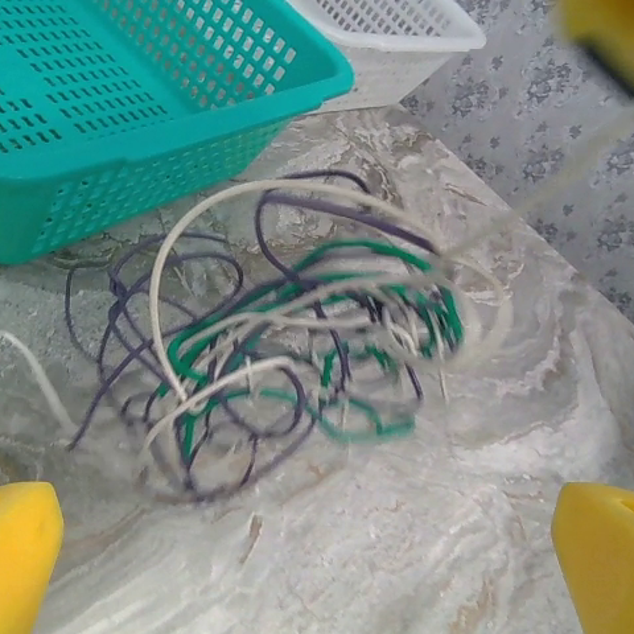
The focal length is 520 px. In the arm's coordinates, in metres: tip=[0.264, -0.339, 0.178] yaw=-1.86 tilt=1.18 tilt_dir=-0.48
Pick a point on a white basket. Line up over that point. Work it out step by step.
White basket: pixel (395, 42)
Spot straight below the gripper: below the picture
Gap right in the picture: about 0.096 m
Gap up in the picture: about 0.380 m
Picture right, in the arm's axes = (cos(yaw), sin(yaw)) = (cos(-1.86), sin(-1.86)) = (-0.285, -0.958)
Picture up, in the arm's axes = (-sin(yaw), cos(yaw)) = (0.958, -0.285)
Move = gap right * picture right + gap up * picture up = 0.096 * (-0.285, -0.958) + 0.380 * (0.958, -0.285) = (0.337, -0.200) m
Target = tip + move = (0.264, -0.339) + (0.337, -0.200) = (0.601, -0.539) m
Length of the move = sqrt(0.337^2 + (-0.200)^2) = 0.392 m
Lined up before moving (within 0.02 m)? 0.392 >= 0.02, so no
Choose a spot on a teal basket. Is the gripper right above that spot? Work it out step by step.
Teal basket: pixel (49, 119)
Spot straight below the gripper: below the picture
Gap right in the picture: about -0.116 m
Gap up in the picture: about 0.280 m
Picture right, in the arm's axes = (cos(yaw), sin(yaw)) = (cos(-1.86), sin(-1.86)) = (-0.285, -0.958)
Picture up, in the arm's axes = (-sin(yaw), cos(yaw)) = (0.958, -0.285)
Move = gap right * picture right + gap up * picture up = -0.116 * (-0.285, -0.958) + 0.280 * (0.958, -0.285) = (0.301, 0.031) m
Target = tip + move = (0.264, -0.339) + (0.301, 0.031) = (0.565, -0.308) m
Length of the move = sqrt(0.301^2 + 0.031^2) = 0.303 m
Lined up (within 0.02 m)? 0.303 >= 0.02, so no
